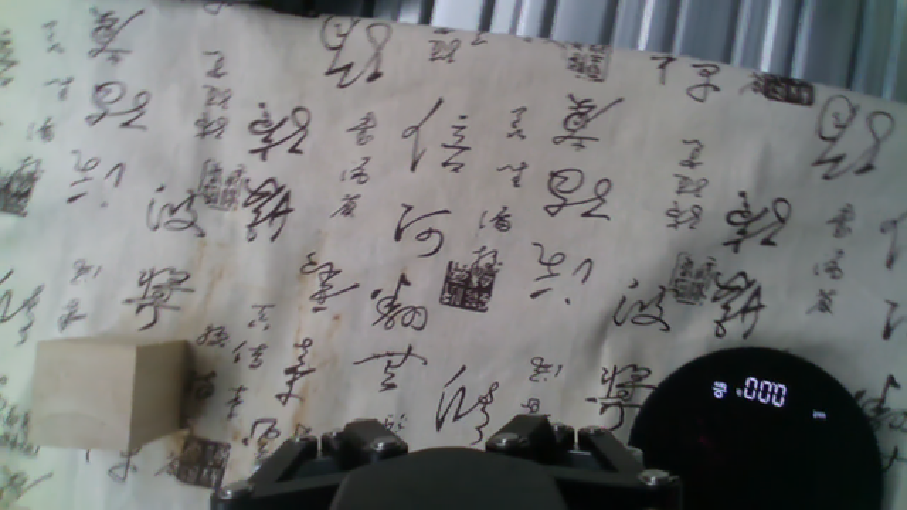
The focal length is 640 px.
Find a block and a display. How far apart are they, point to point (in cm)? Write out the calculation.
Block: at (108, 377), depth ≈ 35.5 cm
Display: at (751, 424), depth ≈ 37.2 cm
Offset in the image plane ≈ 36.4 cm
Depth offset = 37.2 − 35.5 = 1.7 cm
Total distance = √(offset in the image plane² + depth offset²) = √(36.4² + 1.7²) = 36.4 cm
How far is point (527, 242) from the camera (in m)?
0.402
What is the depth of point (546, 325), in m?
0.397
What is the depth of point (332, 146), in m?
0.416
